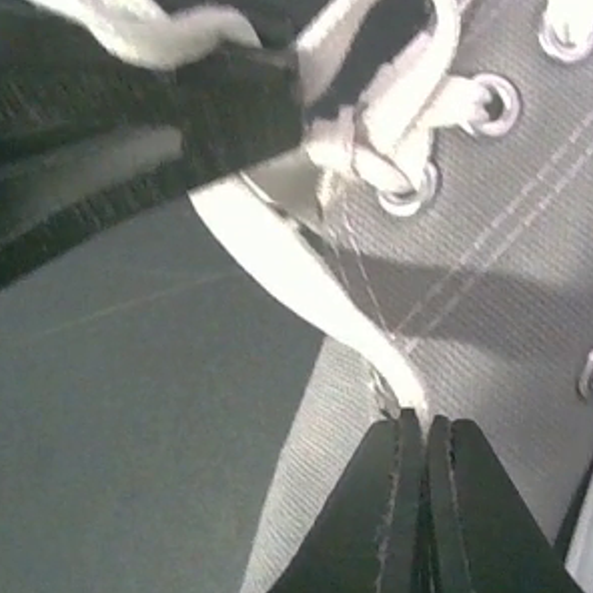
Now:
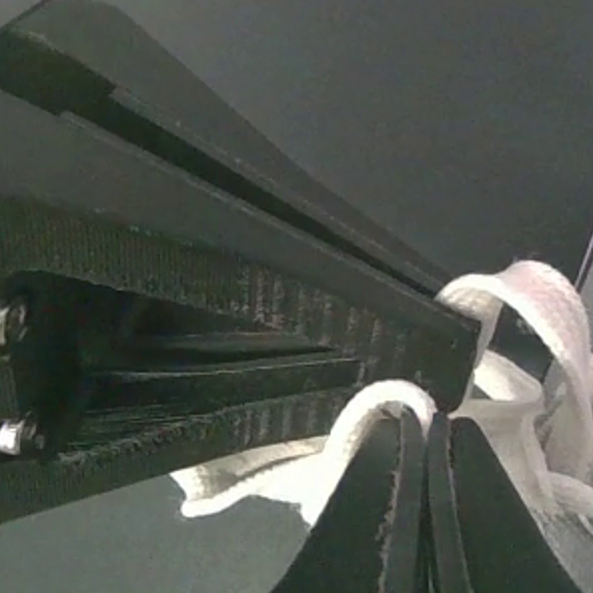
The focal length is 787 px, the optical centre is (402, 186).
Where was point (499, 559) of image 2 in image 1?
on the gripper
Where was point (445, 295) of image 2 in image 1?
moved
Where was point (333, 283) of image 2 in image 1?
moved
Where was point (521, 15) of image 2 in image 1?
out of view
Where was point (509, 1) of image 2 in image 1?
out of view
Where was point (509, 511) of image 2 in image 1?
on the gripper
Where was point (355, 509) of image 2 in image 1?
on the gripper
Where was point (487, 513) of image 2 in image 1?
on the gripper
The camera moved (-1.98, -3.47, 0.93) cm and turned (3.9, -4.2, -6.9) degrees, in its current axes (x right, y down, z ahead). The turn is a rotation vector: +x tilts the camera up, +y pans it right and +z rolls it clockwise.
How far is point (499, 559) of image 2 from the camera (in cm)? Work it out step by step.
In image 1: it moves with the camera, so can't triangulate
Estimated depth ≈ 6.2 cm
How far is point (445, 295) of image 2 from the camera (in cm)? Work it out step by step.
In image 1: it moved, so can't triangulate
Estimated depth ≈ 11.4 cm
